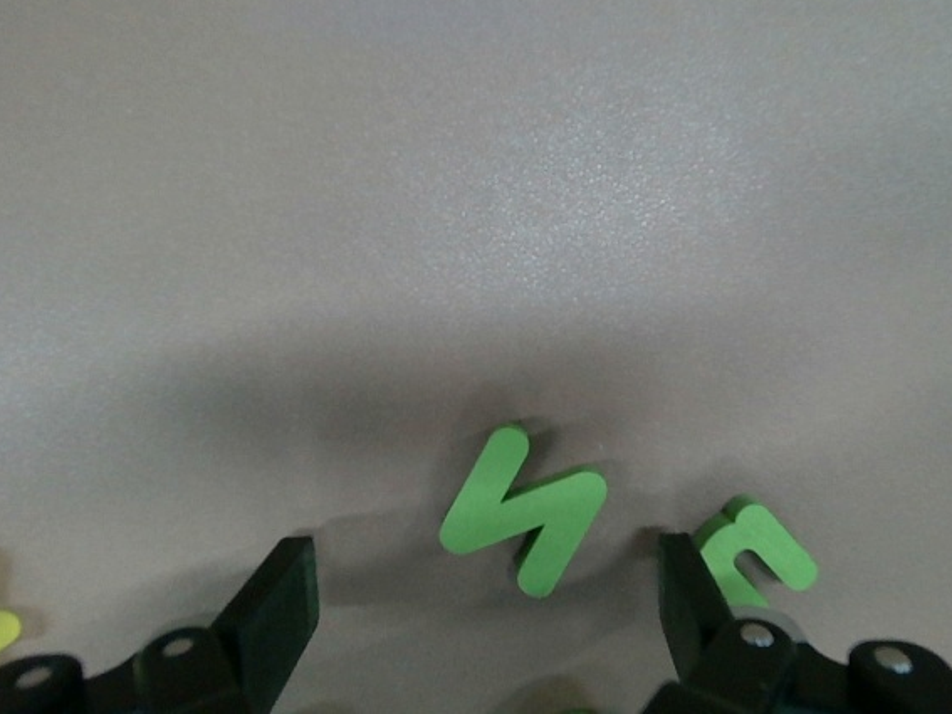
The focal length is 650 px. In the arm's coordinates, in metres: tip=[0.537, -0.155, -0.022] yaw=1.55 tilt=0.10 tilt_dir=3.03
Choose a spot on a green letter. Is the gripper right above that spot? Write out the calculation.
Green letter: at (524, 508)
Where the gripper would land: (488, 550)
Error right in the image ≈ 0.010 m
Error up in the image ≈ 0.017 m
Image right, in the arm's axes = (cos(yaw), sin(yaw)) = (cos(1.55), sin(1.55)) = (0.021, 1.000)
Image up, in the arm's axes = (-sin(yaw), cos(yaw)) = (-1.000, 0.021)
Move = error right × image right + error up × image up = 0.010 × (0.021, 1.000) + 0.017 × (-1.000, 0.021) = (-0.017, 0.010) m
Goal = tip + move = (0.537, -0.155) + (-0.017, 0.010) = (0.520, -0.145) m
Length of the move = √((-0.017)² + 0.010²) = 0.01972 m
Lined up (within 0.02 m)? 0.01972 < 0.02, so yes
